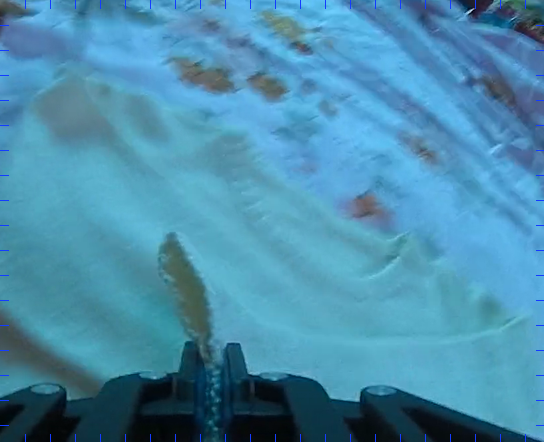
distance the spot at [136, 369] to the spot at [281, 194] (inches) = 6.7
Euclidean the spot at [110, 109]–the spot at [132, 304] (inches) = 5.1
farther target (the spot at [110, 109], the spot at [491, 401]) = spot at [491, 401]
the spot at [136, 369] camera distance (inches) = 7.8
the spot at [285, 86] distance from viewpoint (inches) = 17.4
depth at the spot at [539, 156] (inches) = 29.4
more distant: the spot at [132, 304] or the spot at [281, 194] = spot at [281, 194]
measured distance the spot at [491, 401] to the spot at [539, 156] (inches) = 22.1
